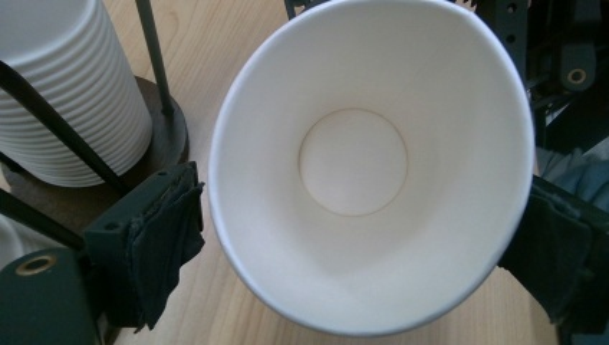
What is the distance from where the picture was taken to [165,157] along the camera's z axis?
0.20m

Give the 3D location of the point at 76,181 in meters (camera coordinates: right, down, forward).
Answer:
(-0.131, 0.005, 0.178)

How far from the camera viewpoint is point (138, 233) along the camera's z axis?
0.209ft

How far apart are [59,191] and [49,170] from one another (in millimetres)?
23

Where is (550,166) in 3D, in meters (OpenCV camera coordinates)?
(0.245, -0.007, 0.307)

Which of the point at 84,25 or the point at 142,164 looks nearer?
the point at 84,25

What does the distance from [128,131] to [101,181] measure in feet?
0.12

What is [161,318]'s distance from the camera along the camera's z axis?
0.17 metres

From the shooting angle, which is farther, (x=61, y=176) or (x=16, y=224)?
(x=61, y=176)

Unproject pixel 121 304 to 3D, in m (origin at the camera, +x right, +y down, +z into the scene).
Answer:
(-0.037, 0.027, 0.063)

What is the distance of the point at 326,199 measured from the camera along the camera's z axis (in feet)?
0.38

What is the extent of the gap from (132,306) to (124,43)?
0.25 m

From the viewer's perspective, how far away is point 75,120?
0.460ft

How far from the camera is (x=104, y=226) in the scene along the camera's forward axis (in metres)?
0.06

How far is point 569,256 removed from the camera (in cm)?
6.2

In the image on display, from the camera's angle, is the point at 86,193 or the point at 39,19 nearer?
the point at 39,19

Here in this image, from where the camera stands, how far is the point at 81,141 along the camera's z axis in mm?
132

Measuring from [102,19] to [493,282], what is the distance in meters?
0.28

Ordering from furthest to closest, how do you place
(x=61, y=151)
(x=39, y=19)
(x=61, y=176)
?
(x=61, y=176)
(x=61, y=151)
(x=39, y=19)

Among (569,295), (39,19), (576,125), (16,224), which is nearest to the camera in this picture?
(569,295)

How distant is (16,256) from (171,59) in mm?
181

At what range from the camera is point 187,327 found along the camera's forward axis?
17.3cm

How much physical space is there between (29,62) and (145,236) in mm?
95
